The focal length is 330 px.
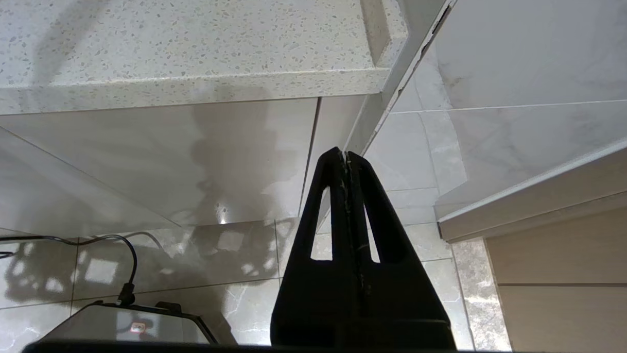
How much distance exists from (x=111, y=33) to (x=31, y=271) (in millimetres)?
1240

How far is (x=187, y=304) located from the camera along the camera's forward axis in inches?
45.18

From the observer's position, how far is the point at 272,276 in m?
1.195

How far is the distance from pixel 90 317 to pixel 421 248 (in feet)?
3.207

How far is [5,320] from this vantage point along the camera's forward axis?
3.565 feet

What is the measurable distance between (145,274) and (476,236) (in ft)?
3.626

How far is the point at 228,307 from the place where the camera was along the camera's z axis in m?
1.159

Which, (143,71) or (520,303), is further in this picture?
(520,303)

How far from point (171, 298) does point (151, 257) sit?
0.160m

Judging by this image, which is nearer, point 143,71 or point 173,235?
point 143,71

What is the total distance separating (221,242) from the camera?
1.199 m

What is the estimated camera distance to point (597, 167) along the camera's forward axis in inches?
23.10

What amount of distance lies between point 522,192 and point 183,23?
31.48 inches

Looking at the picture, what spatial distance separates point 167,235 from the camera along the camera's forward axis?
1.181 m

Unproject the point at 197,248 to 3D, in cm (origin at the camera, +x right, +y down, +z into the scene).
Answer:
(-41.5, 25.8, 118.6)

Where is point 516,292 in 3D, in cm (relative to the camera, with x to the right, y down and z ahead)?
(66.1, 37.8, 107.6)

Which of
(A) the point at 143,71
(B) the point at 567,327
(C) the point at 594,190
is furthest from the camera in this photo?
(B) the point at 567,327

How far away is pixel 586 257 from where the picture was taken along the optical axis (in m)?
0.829

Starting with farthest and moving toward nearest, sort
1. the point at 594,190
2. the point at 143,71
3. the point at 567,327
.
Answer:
the point at 567,327, the point at 594,190, the point at 143,71

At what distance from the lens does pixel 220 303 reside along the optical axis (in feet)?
3.807

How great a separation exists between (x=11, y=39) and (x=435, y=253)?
3.742ft

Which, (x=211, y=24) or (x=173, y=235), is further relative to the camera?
(x=173, y=235)

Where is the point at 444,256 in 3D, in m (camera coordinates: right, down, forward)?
(0.445, 0.271, 1.126)
